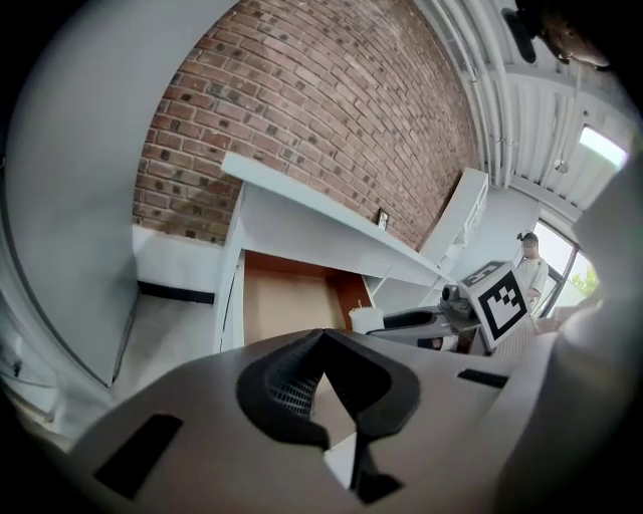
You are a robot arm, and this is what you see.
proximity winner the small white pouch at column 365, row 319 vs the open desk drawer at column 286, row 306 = the small white pouch
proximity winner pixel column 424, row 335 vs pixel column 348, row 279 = pixel column 424, row 335
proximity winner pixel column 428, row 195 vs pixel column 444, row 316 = pixel column 444, row 316
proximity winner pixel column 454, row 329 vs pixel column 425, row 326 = pixel column 454, row 329
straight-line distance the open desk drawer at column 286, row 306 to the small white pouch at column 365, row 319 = 0.189 m
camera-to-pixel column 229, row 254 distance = 0.159 m
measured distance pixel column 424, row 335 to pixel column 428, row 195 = 1.449 m
